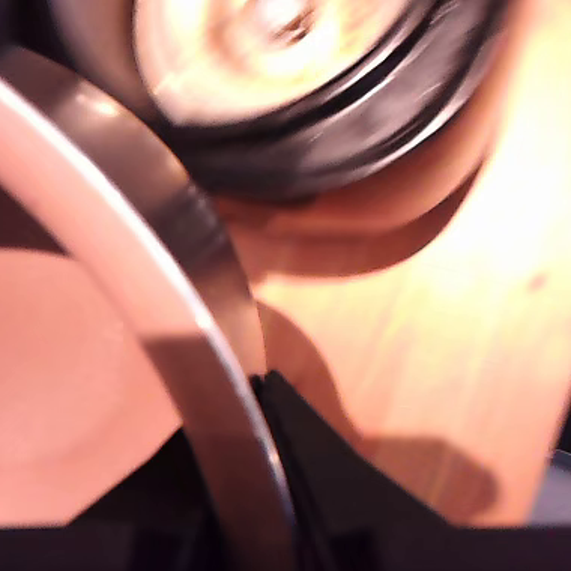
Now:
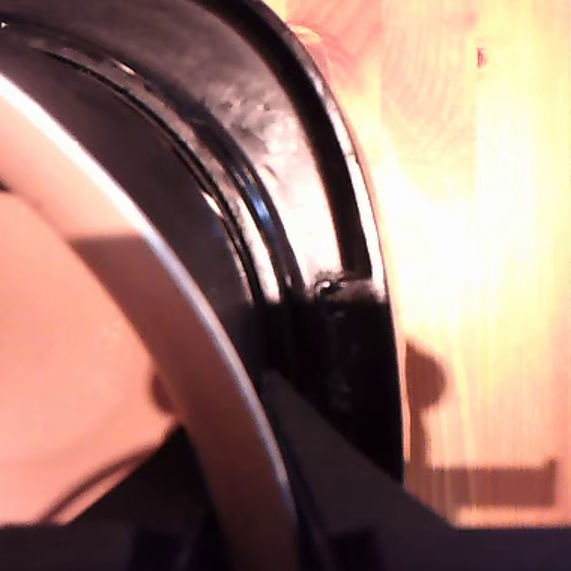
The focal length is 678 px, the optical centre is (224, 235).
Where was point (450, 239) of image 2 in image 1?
[550, 40]
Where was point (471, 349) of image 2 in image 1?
[542, 127]
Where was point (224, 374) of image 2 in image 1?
moved
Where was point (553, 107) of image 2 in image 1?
out of view
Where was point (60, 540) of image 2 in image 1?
on the gripper
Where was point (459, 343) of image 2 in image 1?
[534, 121]
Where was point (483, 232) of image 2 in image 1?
out of view
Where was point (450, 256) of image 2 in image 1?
[546, 53]
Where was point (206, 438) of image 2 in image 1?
on the gripper
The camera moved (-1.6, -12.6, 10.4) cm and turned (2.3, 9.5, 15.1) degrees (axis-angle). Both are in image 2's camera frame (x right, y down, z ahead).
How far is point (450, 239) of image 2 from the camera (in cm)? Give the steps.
Same point in image 1: (550, 40)
Lens distortion: small
With the camera's turn undone = (550, 40) rotated by (-2.3, -9.5, -15.1) degrees = (366, 20)
Disparity in y = 20 - 239 = -219 px
Pixels from centre = 20 - 235 = -215 px
Depth = (focal length * move down - pixels from centre * move ahead) / disparity = (678 * (-12.6) - (-215) * 10.4) / (-219) = (-8542.8 - (-2236)) / (-219) = -6306.8 / (-219) = 28.8 cm
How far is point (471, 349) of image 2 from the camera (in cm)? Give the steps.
Same point in image 1: (542, 127)
Lens distortion: small
With the camera's turn undone = (542, 127) rotated by (-2.3, -9.5, -15.1) degrees = (381, 100)
Disparity in y = 100 - 349 = -249 px
Pixels from centre = 100 - 235 = -135 px
Depth = (focal length * move down - pixels from centre * move ahead) / disparity = (678 * (-12.6) - (-135) * 10.4) / (-249) = (-8542.8 - (-1404)) / (-249) = -7138.8 / (-249) = 28.7 cm
